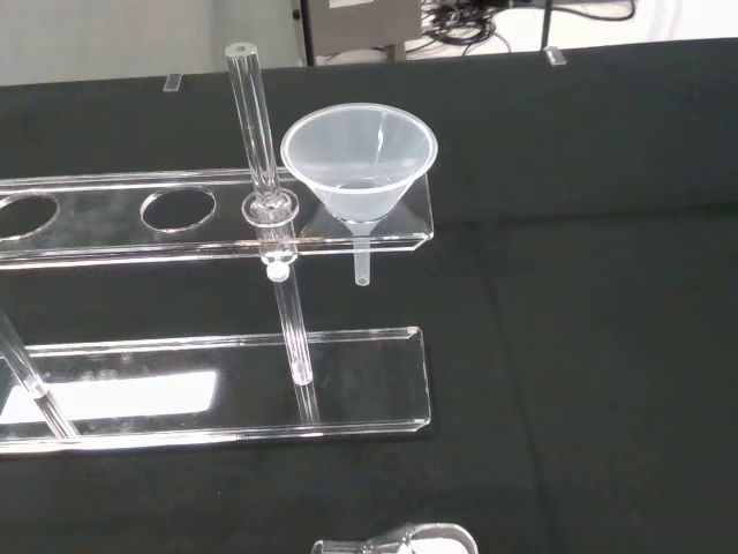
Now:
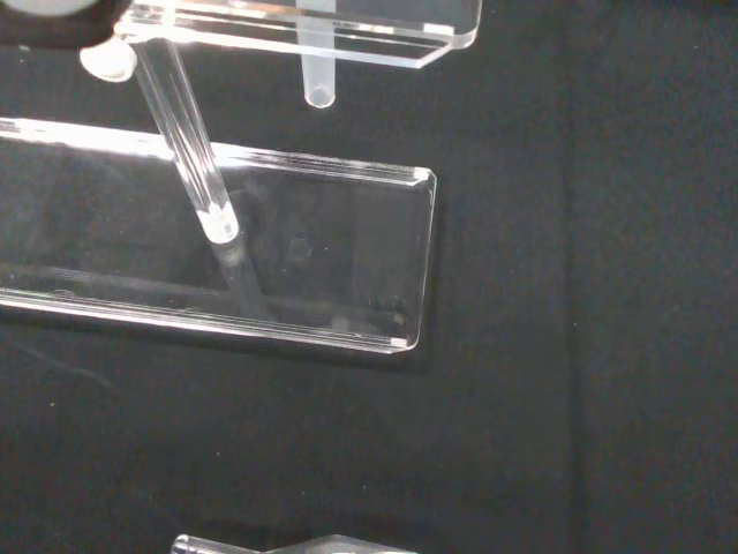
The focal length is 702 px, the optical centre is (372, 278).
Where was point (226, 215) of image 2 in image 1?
[307, 367]
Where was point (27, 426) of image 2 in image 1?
[206, 505]
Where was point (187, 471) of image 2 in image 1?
[307, 514]
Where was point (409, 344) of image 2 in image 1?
[426, 421]
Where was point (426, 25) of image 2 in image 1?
[413, 234]
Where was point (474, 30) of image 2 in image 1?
[432, 233]
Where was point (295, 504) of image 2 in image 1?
[376, 521]
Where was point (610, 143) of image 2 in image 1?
[519, 298]
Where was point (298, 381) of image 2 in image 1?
[363, 454]
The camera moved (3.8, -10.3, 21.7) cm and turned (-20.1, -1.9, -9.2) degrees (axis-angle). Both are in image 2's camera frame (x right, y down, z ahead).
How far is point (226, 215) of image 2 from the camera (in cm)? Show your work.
Same point in image 1: (307, 367)
Lens distortion: small
With the camera's turn undone = (307, 367) rotated by (20.1, 1.9, 9.2) degrees = (336, 109)
Parallax in x = 336 - 226 = 110 px
Pixels from centre = 336 - 372 = -36 px
Depth = (focal length · move right - pixels from centre · move ahead) / parallax = (702 · 3.8 - (-36) · 21.7) / 110 = (2667.6 - (-781.2)) / 110 = 3448.8 / 110 = 31.4 cm
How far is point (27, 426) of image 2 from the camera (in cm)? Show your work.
Same point in image 1: (206, 505)
Lens distortion: small
With the camera's turn undone = (206, 505) rotated by (20.1, 1.9, 9.2) degrees = (224, 226)
Parallax in y = 226 - 426 = -200 px
Pixels from centre = 226 - 278 = -52 px
Depth = (focal length · move down - pixels from centre · move ahead) / parallax = (702 · (-10.3) - (-52) · 21.7) / (-200) = (-7230.6 - (-1128.4)) / (-200) = -6102.2 / (-200) = 30.5 cm
